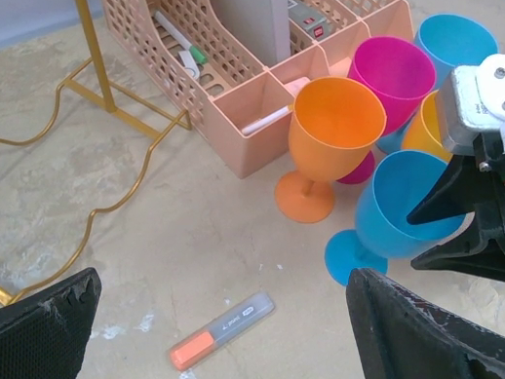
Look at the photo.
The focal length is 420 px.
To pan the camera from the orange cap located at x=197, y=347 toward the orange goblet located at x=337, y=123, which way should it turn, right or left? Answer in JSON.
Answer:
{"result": "right"}
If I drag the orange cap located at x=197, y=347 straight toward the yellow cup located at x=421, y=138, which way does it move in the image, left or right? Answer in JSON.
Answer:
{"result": "right"}
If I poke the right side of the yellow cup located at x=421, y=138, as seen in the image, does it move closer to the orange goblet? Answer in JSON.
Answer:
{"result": "yes"}
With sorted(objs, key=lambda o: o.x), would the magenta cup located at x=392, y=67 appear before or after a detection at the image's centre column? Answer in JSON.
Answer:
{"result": "after"}
